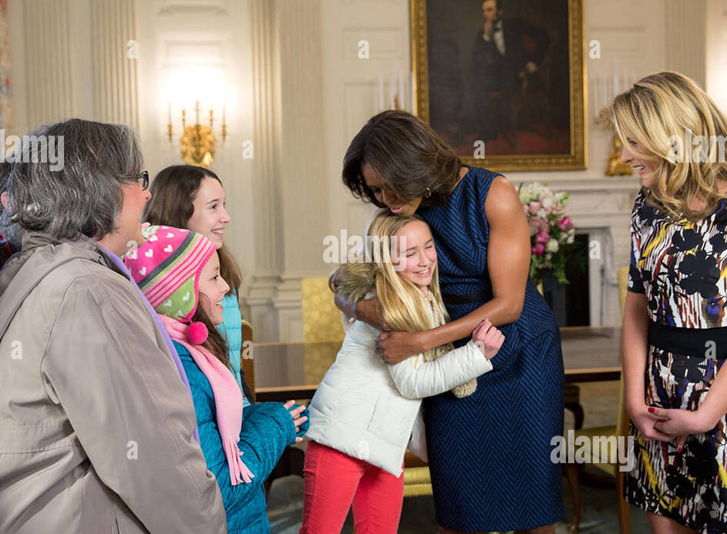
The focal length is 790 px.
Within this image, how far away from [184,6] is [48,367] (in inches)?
220

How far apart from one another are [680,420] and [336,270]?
0.93m

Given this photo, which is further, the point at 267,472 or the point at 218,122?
the point at 218,122

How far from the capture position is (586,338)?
13.7 feet

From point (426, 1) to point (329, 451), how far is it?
5.05 meters

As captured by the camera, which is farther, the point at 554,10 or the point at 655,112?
the point at 554,10

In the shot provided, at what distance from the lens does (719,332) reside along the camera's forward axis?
1726mm

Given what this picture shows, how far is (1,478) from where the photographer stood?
1182mm

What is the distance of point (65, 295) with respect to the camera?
1168mm

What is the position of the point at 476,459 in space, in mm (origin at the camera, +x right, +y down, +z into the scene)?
(288, 493, 2017)

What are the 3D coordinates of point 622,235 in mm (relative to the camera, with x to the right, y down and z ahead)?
(2156, -262, 6607)

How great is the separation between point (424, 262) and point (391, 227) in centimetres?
12

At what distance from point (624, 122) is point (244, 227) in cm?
488

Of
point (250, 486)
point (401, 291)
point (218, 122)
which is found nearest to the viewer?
point (250, 486)

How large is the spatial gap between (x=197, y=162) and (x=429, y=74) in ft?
6.40

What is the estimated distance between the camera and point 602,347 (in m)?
3.80

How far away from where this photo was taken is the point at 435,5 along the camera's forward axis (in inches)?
249

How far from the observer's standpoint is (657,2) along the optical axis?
6628 millimetres

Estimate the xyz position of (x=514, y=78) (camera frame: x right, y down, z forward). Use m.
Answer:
(1.21, -1.50, 6.39)

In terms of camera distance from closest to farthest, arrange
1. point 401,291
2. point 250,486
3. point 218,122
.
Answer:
point 250,486 → point 401,291 → point 218,122

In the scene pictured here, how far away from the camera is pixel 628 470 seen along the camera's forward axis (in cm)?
195

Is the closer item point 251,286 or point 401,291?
point 401,291

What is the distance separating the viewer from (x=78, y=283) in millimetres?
1176
